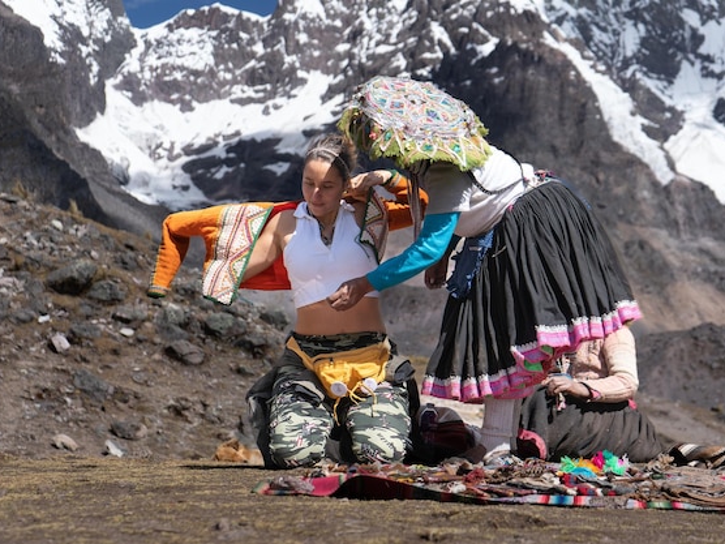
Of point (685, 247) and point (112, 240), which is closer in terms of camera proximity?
point (112, 240)

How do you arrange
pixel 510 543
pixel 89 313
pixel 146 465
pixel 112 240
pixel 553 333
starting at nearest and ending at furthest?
pixel 510 543
pixel 553 333
pixel 146 465
pixel 89 313
pixel 112 240

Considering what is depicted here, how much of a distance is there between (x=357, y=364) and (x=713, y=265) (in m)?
76.0

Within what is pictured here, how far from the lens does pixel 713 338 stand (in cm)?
3513

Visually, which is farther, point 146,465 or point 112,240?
point 112,240

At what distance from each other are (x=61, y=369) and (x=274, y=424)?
551 cm

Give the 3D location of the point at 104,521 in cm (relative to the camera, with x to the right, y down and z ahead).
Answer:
(-65, 63, 245)

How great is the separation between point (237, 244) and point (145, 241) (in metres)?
10.3

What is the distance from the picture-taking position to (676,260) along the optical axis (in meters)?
74.4

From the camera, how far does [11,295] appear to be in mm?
9979

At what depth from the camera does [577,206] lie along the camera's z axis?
414 centimetres

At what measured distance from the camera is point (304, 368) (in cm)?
428

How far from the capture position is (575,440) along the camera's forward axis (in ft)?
14.2

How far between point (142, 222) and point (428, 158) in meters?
62.6

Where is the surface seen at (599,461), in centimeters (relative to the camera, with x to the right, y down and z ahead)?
(98, 78, 406)

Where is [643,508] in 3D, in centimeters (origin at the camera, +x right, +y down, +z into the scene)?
(83, 70, 291)

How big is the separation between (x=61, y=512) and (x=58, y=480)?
3.15 feet

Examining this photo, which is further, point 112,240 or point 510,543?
point 112,240

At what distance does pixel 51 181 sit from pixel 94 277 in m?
42.6

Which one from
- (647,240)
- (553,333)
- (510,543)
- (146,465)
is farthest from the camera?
(647,240)

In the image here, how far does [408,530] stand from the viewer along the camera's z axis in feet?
7.74

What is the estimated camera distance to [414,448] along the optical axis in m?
4.25

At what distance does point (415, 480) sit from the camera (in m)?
3.23
